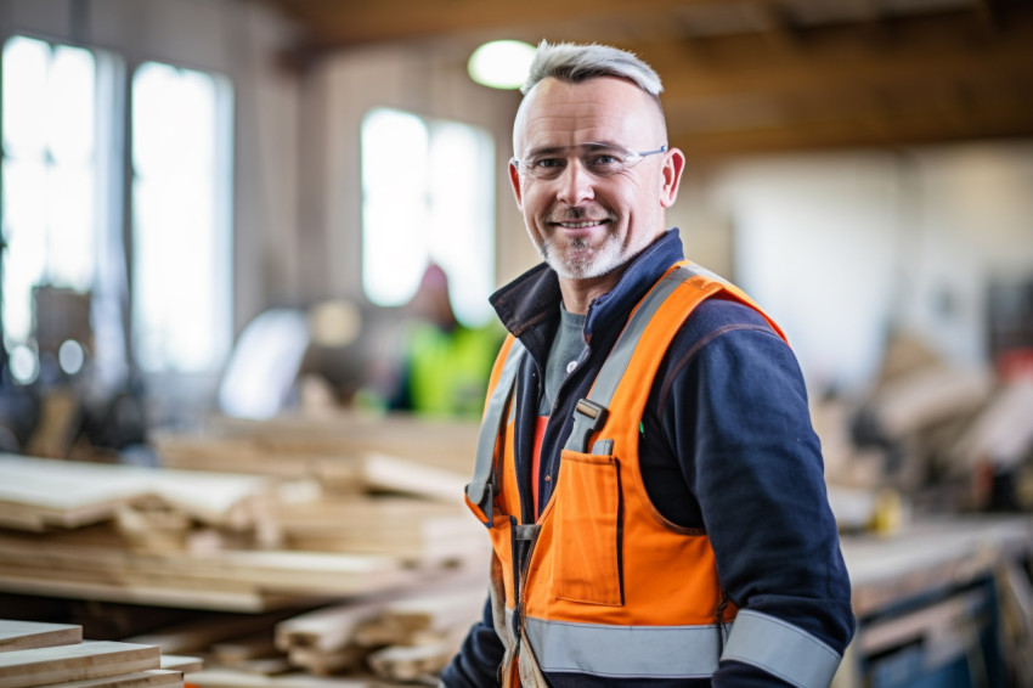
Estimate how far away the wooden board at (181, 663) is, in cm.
228.1
